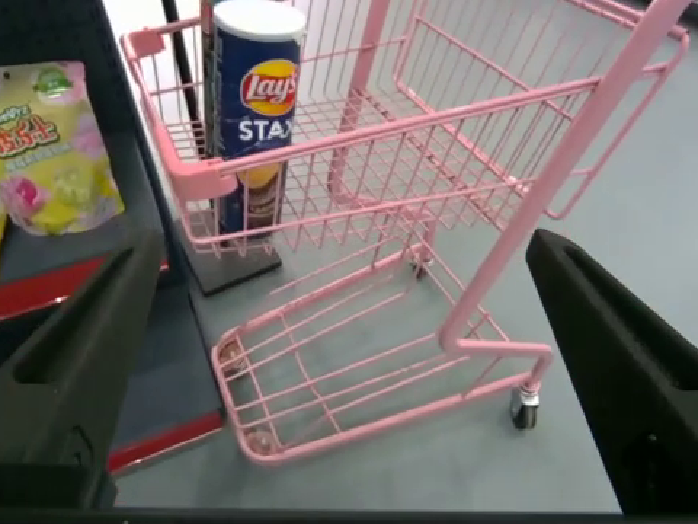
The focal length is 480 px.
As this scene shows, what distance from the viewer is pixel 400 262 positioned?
1263 mm

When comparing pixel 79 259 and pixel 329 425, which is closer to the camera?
pixel 79 259

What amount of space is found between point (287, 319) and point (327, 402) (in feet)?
0.736

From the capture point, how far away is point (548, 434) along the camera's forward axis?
103.7 centimetres

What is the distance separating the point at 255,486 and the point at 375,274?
0.559 metres

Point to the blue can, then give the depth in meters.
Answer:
(253, 118), 0.383 meters

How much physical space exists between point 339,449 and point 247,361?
0.259 metres

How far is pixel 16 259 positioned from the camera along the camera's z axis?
1.896 feet

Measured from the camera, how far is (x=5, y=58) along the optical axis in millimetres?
642

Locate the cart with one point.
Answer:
(394, 219)

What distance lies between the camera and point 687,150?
1.773m

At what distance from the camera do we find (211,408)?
88.9 cm

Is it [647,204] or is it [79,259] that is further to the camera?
[647,204]

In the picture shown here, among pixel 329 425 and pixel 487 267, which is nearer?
pixel 487 267

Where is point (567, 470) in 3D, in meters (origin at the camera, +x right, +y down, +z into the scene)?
(0.427, 0.412, 0.990)

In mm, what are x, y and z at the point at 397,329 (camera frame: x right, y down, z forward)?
(112, 160, 1151)

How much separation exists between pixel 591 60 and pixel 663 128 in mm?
718

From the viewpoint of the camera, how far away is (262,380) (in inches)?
40.09

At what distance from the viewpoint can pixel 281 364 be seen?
1.052m
